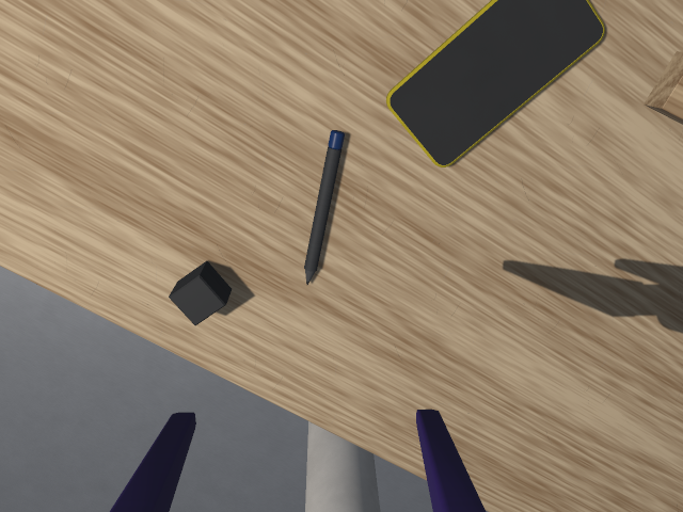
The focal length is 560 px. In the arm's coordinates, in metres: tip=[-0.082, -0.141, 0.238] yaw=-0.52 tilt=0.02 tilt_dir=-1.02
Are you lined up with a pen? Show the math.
Pen: at (323, 203)
Spot straight below the gripper: (316, 197)
Offset right in the picture ≈ 0.005 m
Offset up in the picture ≈ -0.001 m
Picture right, in the arm's axes = (cos(yaw), sin(yaw)) = (cos(-0.52), sin(-0.52)) = (0.868, -0.497)
Picture up, in the arm's axes = (-sin(yaw), cos(yaw)) = (0.497, 0.868)
Move = offset right × picture right + offset up × picture up = 0.005 × (0.868, -0.497) + (-0.001) × (0.497, 0.868) = (0.004, -0.003) m
New position = tip + move = (-0.082, -0.141) + (0.004, -0.003) = (-0.078, -0.144) m
Distance to move = √(0.004² + (-0.003)²) = 0.005 m
Lined up (within 0.02 m)? 0.005 < 0.02, so yes
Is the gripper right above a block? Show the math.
Block: at (201, 293)
Spot straight below the gripper: (316, 197)
Offset right in the picture ≈ -0.086 m
Offset up in the picture ≈ -0.064 m
Picture right, in the arm's axes = (cos(yaw), sin(yaw)) = (cos(-0.52), sin(-0.52)) = (0.868, -0.497)
Picture up, in the arm's axes = (-sin(yaw), cos(yaw)) = (0.497, 0.868)
Move = offset right × picture right + offset up × picture up = -0.086 × (0.868, -0.497) + (-0.064) × (0.497, 0.868) = (-0.106, -0.013) m
New position = tip + move = (-0.082, -0.141) + (-0.106, -0.013) = (-0.188, -0.154) m
Distance to move = √((-0.106)² + (-0.013)²) = 0.107 m
Lined up (within 0.02 m)? 0.107 ≥ 0.02, so no
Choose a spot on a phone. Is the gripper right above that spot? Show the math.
Phone: at (491, 72)
Spot straight below the gripper: (316, 197)
Offset right in the picture ≈ 0.122 m
Offset up in the picture ≈ 0.089 m
Picture right, in the arm's axes = (cos(yaw), sin(yaw)) = (cos(-0.52), sin(-0.52)) = (0.868, -0.497)
Picture up, in the arm's axes = (-sin(yaw), cos(yaw)) = (0.497, 0.868)
Move = offset right × picture right + offset up × picture up = 0.122 × (0.868, -0.497) + 0.089 × (0.497, 0.868) = (0.150, 0.017) m
New position = tip + move = (-0.082, -0.141) + (0.150, 0.017) = (0.068, -0.124) m
Distance to move = √(0.150² + 0.017²) = 0.151 m
Lined up (within 0.02 m)? 0.151 ≥ 0.02, so no
